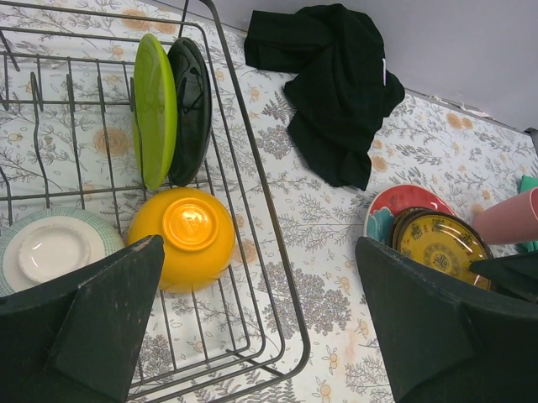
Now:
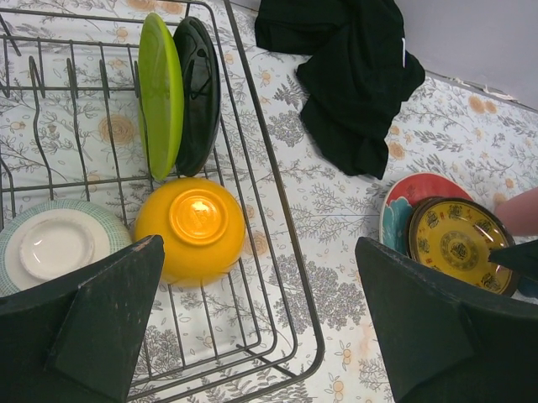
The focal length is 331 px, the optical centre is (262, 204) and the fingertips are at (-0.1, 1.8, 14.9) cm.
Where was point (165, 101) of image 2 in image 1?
[159, 115]
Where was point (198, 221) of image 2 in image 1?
[190, 228]
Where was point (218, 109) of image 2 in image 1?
[210, 123]
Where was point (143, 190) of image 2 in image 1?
[136, 199]
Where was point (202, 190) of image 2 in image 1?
[194, 198]
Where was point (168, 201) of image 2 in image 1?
[161, 208]
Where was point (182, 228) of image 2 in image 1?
[175, 235]
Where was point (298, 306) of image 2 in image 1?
[285, 311]
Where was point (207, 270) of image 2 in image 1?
[198, 276]
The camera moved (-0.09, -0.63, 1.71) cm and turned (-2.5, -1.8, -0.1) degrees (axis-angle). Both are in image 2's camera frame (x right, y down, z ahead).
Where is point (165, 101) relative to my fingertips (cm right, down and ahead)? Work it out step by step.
Match in image 1: (159, 115)
Lens distortion: small
Without the rotation = (159, 115) rotated by (2.5, 1.8, 0.1) degrees = (169, 100)
Parallax in x = 169 - 165 = 4 px, too small to triangulate
Depth ≈ 26.9 cm
Right of the camera = (x - centre x) · depth / focal length = (165 - 262) · 26.9 / 331 = -7.9 cm
Down from the camera = (y - centre y) · depth / focal length = (101 - 204) · 26.9 / 331 = -8.4 cm
From the fingertips = (right, down, depth) - fingertips = (-7.9, -8.4, 26.9) - (-0.1, 1.8, 14.9) = (-7.8, -10.2, 12.0) cm
Would the fingertips close on that exact spot? no
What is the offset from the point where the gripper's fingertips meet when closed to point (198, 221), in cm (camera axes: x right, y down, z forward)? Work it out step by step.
Match in image 1: (190, 228)
Lens distortion: small
Without the rotation = (190, 228) rotated by (2.5, 1.8, 0.1) degrees = (201, 213)
Parallax in y = 213 - 221 = -8 px, too small to triangulate
Depth ≈ 28.7 cm
Right of the camera = (x - centre x) · depth / focal length = (198 - 262) · 28.7 / 331 = -5.5 cm
Down from the camera = (y - centre y) · depth / focal length = (221 - 204) · 28.7 / 331 = 1.5 cm
From the fingertips = (right, down, depth) - fingertips = (-5.5, 1.5, 28.7) - (-0.1, 1.8, 14.9) = (-5.4, -0.3, 13.8) cm
Would the fingertips close on that exact spot? no
